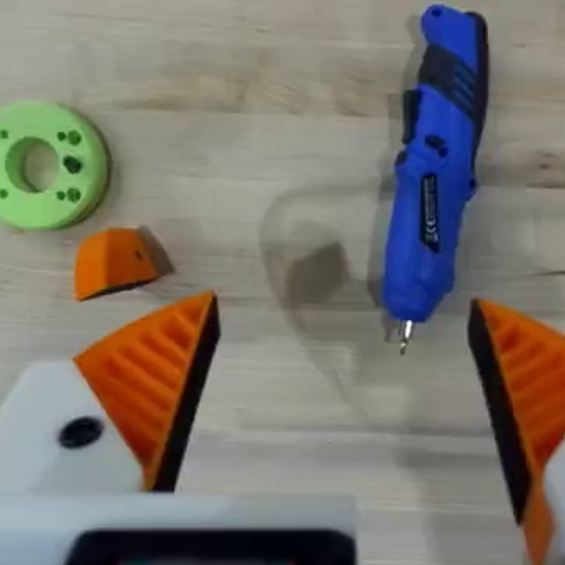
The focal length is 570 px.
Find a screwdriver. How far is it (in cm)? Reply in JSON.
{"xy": [444, 102], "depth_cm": 36.5}
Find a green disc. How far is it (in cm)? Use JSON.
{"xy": [33, 123], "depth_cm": 39.0}
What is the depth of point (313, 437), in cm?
42.2
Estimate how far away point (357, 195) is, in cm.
40.8
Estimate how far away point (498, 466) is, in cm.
41.9
